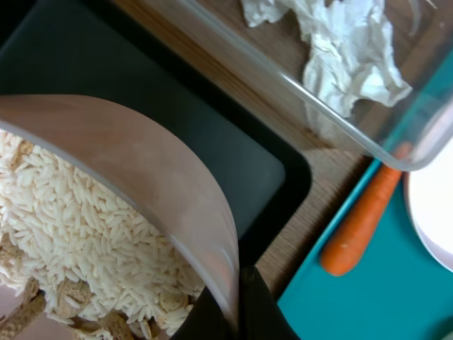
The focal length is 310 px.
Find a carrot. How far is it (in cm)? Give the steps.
Location: (343, 249)
Edges: (349, 212), (375, 228)
Size in the image = √((375 − 349)² + (228 − 212)²) = 31 px
True size ≈ 2.5 cm
Depth = focal length × true size / size in the image = 310 × 2.5 / 31 = 25.0 cm
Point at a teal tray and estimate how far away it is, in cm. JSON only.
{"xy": [400, 298], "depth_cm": 29.7}
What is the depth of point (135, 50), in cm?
25.4
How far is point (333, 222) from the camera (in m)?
0.269
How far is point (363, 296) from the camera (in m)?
0.293
